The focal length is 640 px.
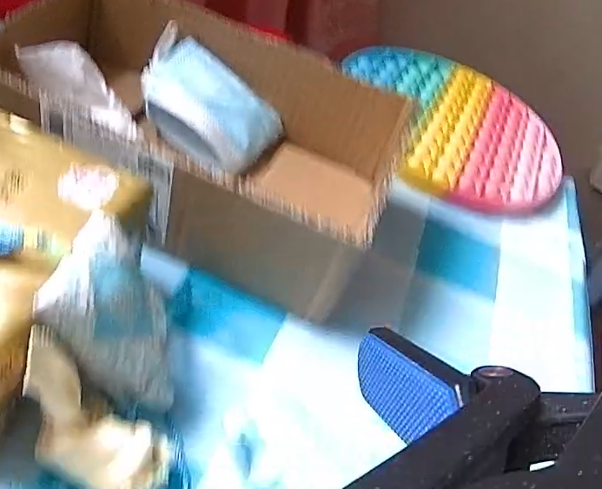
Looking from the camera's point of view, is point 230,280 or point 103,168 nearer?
point 103,168

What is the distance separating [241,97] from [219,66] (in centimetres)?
2.5

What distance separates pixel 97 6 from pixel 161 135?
10.5cm

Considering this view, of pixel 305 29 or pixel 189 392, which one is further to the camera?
pixel 305 29

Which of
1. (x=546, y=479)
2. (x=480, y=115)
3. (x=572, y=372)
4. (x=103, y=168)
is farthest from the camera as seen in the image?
(x=480, y=115)

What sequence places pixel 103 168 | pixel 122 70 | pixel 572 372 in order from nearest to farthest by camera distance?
1. pixel 103 168
2. pixel 572 372
3. pixel 122 70

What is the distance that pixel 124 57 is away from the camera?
413mm

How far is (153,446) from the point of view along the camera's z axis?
0.742 ft

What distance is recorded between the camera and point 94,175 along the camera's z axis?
263 millimetres

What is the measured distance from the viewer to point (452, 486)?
7.0cm

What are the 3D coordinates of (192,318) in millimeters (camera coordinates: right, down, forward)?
(-51, 35, 304)

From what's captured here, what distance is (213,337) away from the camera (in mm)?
299

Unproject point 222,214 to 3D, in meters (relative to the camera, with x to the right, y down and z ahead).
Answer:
(-0.035, -0.014, 0.292)

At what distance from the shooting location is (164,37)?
38.2 cm

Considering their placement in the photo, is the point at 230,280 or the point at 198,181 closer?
the point at 198,181

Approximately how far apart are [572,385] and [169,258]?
0.782ft

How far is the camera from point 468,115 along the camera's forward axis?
51.1cm

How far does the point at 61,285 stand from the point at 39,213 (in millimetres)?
44

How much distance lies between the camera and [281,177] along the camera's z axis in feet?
1.276

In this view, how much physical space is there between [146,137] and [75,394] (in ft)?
0.691

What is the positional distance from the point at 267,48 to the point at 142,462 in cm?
25.8

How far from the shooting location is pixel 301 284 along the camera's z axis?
302 mm

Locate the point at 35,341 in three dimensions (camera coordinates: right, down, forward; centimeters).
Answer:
(-8.5, 3.3, 19.6)
